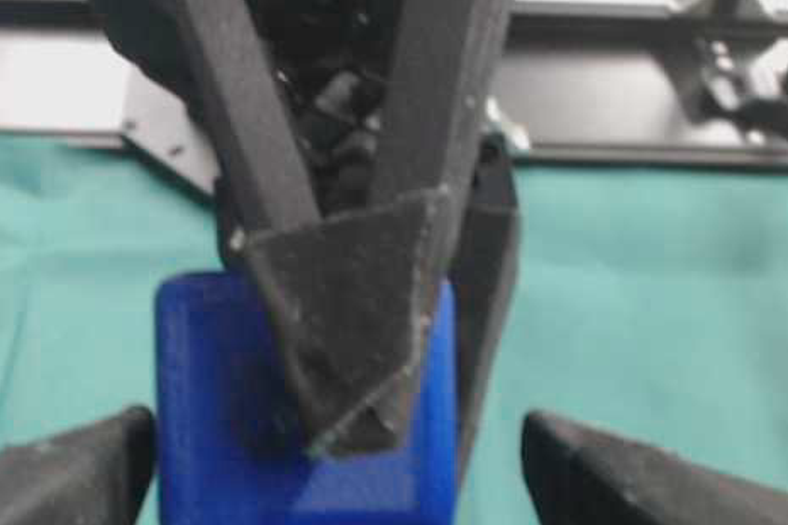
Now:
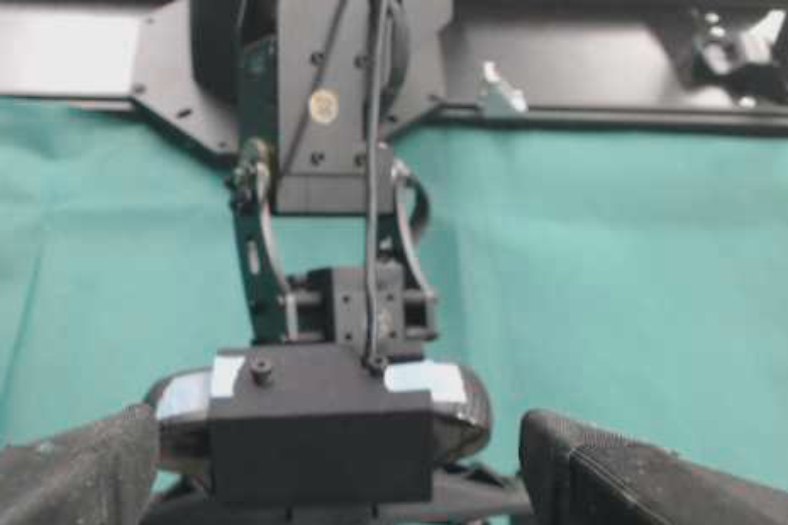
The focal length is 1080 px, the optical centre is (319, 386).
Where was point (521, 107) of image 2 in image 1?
[524, 144]
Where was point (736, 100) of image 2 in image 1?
[744, 136]
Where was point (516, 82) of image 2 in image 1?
[518, 117]
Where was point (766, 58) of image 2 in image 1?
[776, 92]
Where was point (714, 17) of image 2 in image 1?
[721, 48]
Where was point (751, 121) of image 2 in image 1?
[760, 158]
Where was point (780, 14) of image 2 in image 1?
out of view
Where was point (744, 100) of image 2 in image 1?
[753, 136]
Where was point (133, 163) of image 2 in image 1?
[123, 202]
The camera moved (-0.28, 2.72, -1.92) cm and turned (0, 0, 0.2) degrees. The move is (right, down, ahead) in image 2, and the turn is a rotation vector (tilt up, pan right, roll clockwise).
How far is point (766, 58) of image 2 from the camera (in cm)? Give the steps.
Match in image 1: (776, 92)
Lens distortion: small
Corrected for the turn = (776, 92) rotated by (0, 0, -0.2) degrees = (775, 90)
Shift in y = 90 - 58 = 32 px
Pixels from centre = 90 - 386 = -296 px
Depth = (focal length * move down - pixels from centre * move ahead) / shift = (1080 * 2.72 - (-296) * (-1.92)) / 32 = (2937.6 - 568.32) / 32 = 2369.28 / 32 = 74.0 cm
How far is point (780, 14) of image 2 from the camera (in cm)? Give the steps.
Match in image 1: out of view, so can't triangulate
Estimated depth: about 80.0 cm
